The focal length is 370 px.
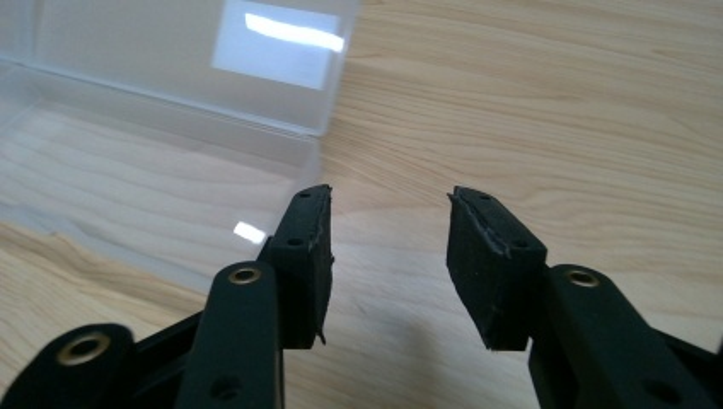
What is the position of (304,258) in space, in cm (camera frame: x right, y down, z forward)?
(-1.1, 1.1, 7.4)

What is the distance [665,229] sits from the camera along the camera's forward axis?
15.1 cm

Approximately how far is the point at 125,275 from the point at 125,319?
18 mm

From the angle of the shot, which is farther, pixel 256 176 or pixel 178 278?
pixel 256 176

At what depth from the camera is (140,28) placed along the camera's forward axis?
0.564 ft

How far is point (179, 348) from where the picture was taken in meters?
0.066

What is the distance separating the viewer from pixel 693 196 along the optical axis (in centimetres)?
16.0

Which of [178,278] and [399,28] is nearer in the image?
[178,278]

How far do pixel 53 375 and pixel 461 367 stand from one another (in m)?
0.108

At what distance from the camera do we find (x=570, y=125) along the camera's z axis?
18.7 cm

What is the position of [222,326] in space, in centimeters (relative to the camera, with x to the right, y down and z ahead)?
(-2.2, 1.9, 5.8)

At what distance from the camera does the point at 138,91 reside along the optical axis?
6.99 inches

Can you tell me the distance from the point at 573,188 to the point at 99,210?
8.19 inches

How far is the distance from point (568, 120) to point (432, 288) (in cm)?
12.1

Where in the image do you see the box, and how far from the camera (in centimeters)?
[145,144], 18.2 centimeters

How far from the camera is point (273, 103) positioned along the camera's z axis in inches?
6.62

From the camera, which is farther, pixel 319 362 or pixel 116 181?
pixel 116 181

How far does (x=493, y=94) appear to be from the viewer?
0.658 feet
